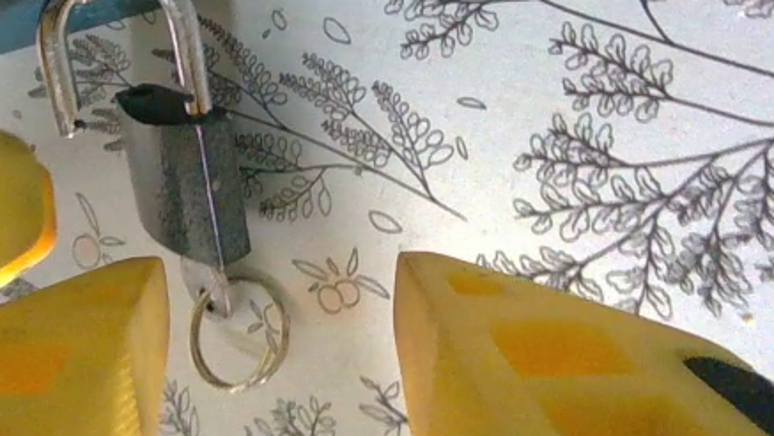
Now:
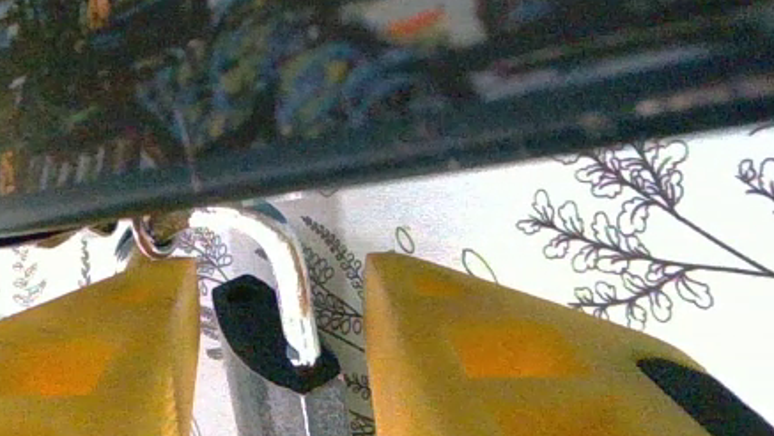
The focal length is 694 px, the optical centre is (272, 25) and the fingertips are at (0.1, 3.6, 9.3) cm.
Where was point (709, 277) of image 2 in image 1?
[496, 7]
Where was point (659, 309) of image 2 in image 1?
[463, 36]
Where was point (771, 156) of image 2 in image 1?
out of view
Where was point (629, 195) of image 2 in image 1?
out of view
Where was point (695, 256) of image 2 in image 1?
out of view
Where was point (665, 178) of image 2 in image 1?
out of view
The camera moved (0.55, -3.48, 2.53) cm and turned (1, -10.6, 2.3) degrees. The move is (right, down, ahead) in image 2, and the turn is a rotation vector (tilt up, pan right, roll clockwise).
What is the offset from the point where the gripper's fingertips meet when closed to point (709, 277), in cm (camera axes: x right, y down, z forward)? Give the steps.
Match in image 1: (496, 7)
Lens distortion: small
Without the rotation = (496, 7) rotated by (-1, 10.6, -2.3) degrees = (648, 6)
Parallax in y = 6 − 277 = -271 px
Pixels from centre = 6 − 25 = -19 px
Depth = (focal length × move down − pixels from centre × move ahead) / parallax = (694 × (-3.48) − (-19) × 2.53) / (-271) = (-2415.12 − (-48.07)) / (-271) = -2367.05 / (-271) = 8.7 cm
Right of the camera = (x − centre x) × depth / focal length = (709 − 272) × 8.7 / 694 = 5.5 cm
Down from the camera = (y − centre y) × depth / focal length = (277 − 25) × 8.7 / 694 = 3.2 cm
From the fingertips = (right, down, depth) − fingertips = (5.5, 3.2, 8.7) − (0.1, 3.6, 9.3) = (5.4, -0.4, -0.6) cm
Between the fingers? no
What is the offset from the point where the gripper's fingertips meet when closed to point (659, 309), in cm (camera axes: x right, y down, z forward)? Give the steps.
Match in image 1: (463, 36)
Lens distortion: small
Without the rotation = (463, 36) rotated by (-1, 10.6, -2.3) degrees = (611, 38)
Parallax in y = 38 − 309 = -271 px
Pixels from centre = 38 − 25 = 13 px
Depth = (focal length × move down − pixels from centre × move ahead) / parallax = (694 × (-3.48) − 13 × 2.53) / (-271) = (-2415.12 − 32.89) / (-271) = -2448.01 / (-271) = 9.0 cm
Right of the camera = (x − centre x) × depth / focal length = (659 − 272) × 9.0 / 694 = 5.0 cm
Down from the camera = (y − centre y) × depth / focal length = (309 − 25) × 9.0 / 694 = 3.7 cm
From the fingertips = (right, down, depth) − fingertips = (5.0, 3.7, 9.0) − (0.1, 3.6, 9.3) = (4.9, 0.1, -0.3) cm
Between the fingers? maybe
